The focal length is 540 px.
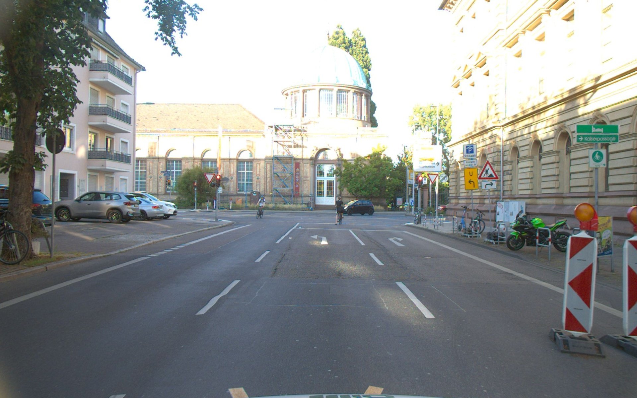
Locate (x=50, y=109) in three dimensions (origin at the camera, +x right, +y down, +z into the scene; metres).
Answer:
(-6.04, -1.82, 11.86)

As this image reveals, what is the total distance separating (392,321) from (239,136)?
67810 millimetres

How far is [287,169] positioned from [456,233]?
4782cm

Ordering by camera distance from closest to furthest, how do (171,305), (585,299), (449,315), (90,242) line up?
(585,299) → (449,315) → (171,305) → (90,242)

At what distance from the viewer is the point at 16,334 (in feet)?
20.7

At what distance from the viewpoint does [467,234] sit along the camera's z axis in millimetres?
23414

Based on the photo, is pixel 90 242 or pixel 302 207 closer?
pixel 90 242

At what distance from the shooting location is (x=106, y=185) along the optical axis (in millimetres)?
37014

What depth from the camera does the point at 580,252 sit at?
5.92 m

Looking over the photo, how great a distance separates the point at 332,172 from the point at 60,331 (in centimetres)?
6612

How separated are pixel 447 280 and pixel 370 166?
57.9 meters

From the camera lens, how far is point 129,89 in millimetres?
37810

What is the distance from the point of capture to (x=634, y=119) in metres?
17.8

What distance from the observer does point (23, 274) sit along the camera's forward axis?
1093 centimetres

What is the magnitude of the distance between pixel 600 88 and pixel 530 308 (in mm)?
15069

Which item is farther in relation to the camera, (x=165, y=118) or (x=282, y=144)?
(x=165, y=118)

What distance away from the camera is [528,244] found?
16611mm

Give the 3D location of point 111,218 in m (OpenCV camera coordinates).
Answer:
(-11.15, 1.11, 28.15)

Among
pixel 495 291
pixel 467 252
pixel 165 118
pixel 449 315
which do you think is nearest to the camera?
pixel 449 315

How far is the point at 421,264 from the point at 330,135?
59.1 meters

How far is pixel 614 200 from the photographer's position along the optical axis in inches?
743

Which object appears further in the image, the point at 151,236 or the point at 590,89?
the point at 151,236

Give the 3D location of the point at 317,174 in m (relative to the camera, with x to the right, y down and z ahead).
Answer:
(-0.88, -2.67, 72.25)
